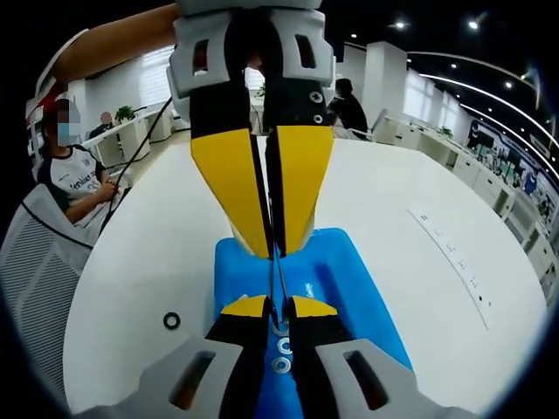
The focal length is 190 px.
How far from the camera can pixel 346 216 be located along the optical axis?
0.273 metres

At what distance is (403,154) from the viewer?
1.988 feet

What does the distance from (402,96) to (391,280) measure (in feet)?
15.997

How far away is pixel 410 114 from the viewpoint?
340.7cm

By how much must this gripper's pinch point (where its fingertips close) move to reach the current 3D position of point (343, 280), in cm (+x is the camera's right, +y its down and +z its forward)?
(5.4, 0.1, 3.1)

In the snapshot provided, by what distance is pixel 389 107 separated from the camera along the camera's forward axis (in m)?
3.196

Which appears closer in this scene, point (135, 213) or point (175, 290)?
point (175, 290)

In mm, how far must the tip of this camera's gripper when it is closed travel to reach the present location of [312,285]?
61

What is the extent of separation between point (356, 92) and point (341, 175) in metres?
4.318

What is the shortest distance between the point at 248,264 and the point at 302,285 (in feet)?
0.193

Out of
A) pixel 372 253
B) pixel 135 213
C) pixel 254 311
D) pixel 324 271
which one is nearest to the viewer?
pixel 254 311

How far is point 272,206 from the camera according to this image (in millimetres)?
68

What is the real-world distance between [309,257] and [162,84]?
489.3cm

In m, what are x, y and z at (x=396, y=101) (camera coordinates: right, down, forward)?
(2.703, -2.610, 3.107)

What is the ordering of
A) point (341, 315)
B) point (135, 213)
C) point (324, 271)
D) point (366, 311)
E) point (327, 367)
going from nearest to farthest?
1. point (327, 367)
2. point (366, 311)
3. point (341, 315)
4. point (324, 271)
5. point (135, 213)

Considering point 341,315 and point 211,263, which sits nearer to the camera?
point 341,315

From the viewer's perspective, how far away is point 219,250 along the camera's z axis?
0.149 metres

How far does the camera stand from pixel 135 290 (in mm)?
149

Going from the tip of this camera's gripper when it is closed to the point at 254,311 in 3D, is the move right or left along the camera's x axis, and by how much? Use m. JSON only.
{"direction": "left", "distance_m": 0.017}

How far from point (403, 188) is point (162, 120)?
4.281 meters

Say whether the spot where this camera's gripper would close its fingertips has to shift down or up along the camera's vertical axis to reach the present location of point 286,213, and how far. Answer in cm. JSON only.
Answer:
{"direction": "up", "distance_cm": 6.2}

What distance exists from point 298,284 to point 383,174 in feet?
1.273

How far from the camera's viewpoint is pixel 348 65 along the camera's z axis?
302.5 cm

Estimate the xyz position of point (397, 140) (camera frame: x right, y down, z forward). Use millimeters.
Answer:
(2512, -1578, 3187)

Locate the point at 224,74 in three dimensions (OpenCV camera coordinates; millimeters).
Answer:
(-21, -52, 53)

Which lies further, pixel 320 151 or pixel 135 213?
pixel 135 213

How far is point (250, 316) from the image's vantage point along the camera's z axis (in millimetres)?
78
